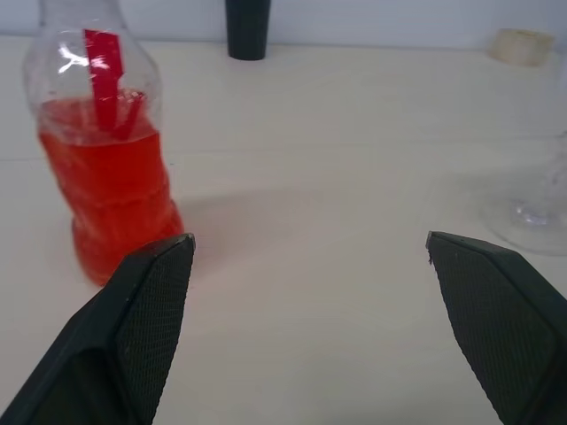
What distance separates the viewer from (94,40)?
0.441 feet

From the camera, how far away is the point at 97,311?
63mm

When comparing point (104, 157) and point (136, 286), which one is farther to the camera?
point (104, 157)

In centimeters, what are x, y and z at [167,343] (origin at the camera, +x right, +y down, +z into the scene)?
(-2.6, 3.0, 7.9)

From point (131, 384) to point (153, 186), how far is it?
0.125m

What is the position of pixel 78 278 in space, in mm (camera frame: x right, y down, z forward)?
(-123, 38, 207)

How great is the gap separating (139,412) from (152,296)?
0.85 inches

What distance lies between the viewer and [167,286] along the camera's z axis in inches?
3.20

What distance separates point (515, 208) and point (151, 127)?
29.4 centimetres

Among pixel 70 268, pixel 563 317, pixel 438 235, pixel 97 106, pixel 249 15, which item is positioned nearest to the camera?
pixel 563 317

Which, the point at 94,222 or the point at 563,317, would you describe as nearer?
the point at 563,317

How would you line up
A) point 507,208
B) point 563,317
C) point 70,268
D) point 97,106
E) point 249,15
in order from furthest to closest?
point 249,15
point 507,208
point 70,268
point 97,106
point 563,317

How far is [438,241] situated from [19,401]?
0.097m

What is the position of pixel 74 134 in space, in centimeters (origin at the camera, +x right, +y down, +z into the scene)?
(-8.4, -3.2, 13.9)

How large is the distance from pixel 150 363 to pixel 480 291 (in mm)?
72

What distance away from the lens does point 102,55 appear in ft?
0.444

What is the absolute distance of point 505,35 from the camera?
664 mm

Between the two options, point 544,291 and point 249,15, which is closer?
point 544,291

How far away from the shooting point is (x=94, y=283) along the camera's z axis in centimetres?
20.5

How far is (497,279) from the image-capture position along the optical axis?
2.80 inches

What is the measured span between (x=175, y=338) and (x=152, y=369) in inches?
0.56

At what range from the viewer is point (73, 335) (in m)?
0.059

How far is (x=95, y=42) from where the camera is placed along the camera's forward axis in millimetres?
135
